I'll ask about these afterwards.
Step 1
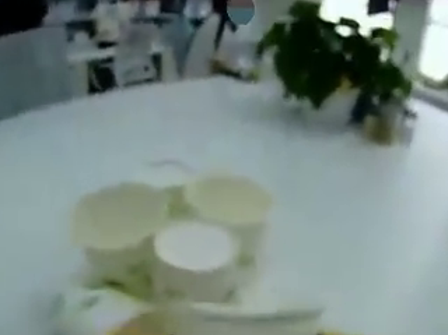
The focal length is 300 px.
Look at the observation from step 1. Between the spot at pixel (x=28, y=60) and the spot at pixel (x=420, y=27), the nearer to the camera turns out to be the spot at pixel (x=28, y=60).
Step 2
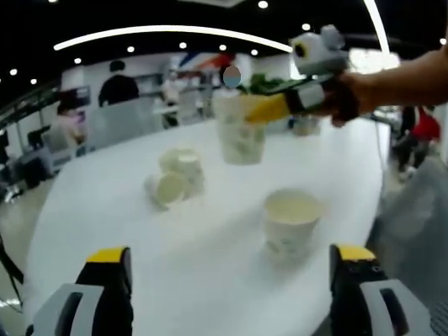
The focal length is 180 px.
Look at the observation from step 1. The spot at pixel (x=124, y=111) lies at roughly 28.9 in from the camera.
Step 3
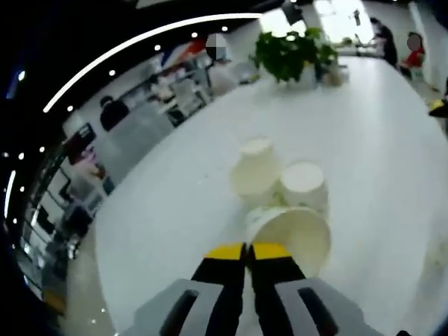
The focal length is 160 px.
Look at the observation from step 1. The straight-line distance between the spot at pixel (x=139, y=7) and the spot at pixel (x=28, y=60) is 173.7 in.
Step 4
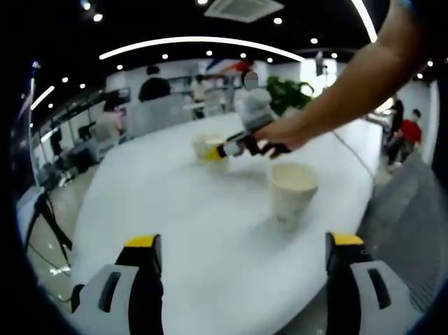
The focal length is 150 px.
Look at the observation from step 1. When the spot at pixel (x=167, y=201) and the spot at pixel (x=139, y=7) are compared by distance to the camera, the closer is the spot at pixel (x=167, y=201).
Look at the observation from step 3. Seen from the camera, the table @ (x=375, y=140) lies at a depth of 8.6 in.
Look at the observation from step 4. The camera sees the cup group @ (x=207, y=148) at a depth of 14.4 in.
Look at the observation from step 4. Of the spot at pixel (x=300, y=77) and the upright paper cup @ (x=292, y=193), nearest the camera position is the upright paper cup @ (x=292, y=193).
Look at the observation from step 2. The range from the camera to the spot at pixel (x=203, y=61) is 202.7 in.
